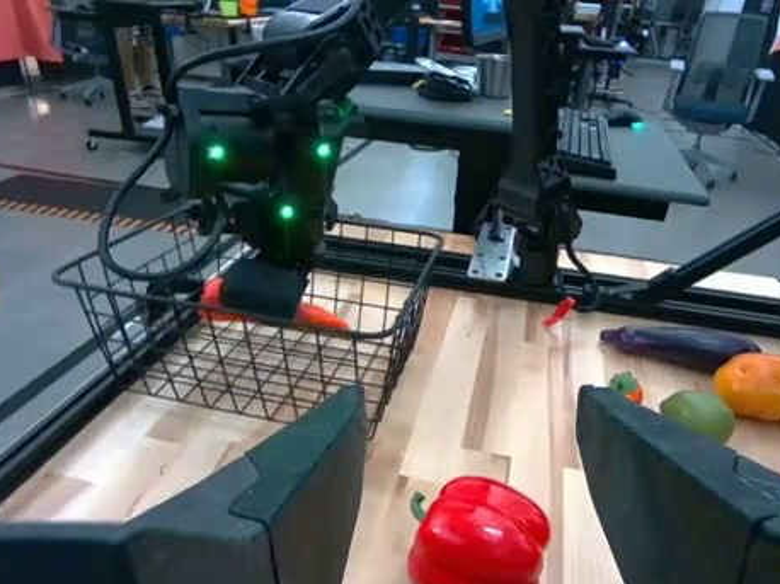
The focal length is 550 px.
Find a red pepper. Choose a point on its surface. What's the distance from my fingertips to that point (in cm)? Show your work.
Where the fingertips would meet: pixel (474, 408), depth ≈ 11.0 cm
Red pepper: pixel (484, 528), depth ≈ 32.5 cm
Forward = object depth - fingertip depth = 32.5 - 11.0 = 21.5 cm
Right of the fingertips ≈ 2.6 cm
Down from the fingertips ≈ 10.9 cm
Straight-line distance = √(forward² + right² + down²) = √(21.5² + 2.6² + 10.9²) = 24.2 cm
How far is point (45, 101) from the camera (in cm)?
514.9
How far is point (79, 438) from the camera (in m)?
0.459
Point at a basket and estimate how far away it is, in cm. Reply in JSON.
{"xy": [246, 366], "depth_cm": 55.8}
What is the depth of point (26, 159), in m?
3.841
